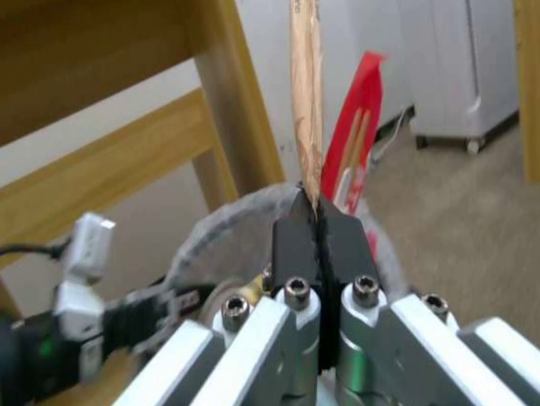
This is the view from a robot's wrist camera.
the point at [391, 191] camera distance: 113cm.
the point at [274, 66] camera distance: 137cm.
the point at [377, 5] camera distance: 156cm.
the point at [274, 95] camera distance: 139cm.
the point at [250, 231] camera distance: 33cm.
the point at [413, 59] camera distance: 122cm.
